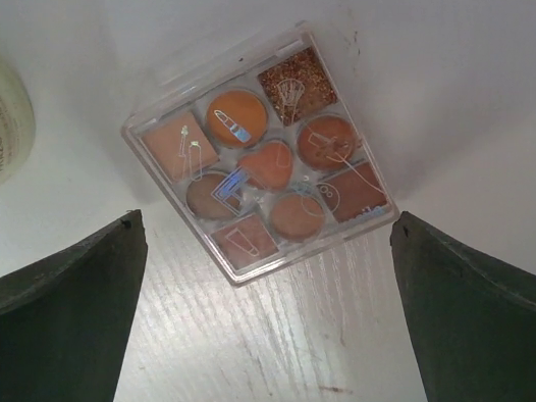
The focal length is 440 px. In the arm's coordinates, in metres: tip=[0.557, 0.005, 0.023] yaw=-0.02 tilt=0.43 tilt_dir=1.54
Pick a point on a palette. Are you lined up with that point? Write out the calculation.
Palette: at (250, 147)
Where the gripper would land: (269, 212)
Gap right in the picture ≈ -0.006 m
Gap up in the picture ≈ 0.024 m
Picture right, in the arm's axes = (cos(yaw), sin(yaw)) = (cos(-0.02), sin(-0.02)) = (1.000, -0.020)
Picture up, in the arm's axes = (-sin(yaw), cos(yaw)) = (0.020, 1.000)
Move = gap right * picture right + gap up * picture up = -0.006 * (1.000, -0.020) + 0.024 * (0.020, 1.000) = (-0.006, 0.024) m
New position = tip + move = (0.557, 0.005) + (-0.006, 0.024) = (0.551, 0.029) m
Distance to move = sqrt((-0.006)^2 + 0.024^2) = 0.025 m
Lined up (within 0.02 m)? 0.025 >= 0.02, so no
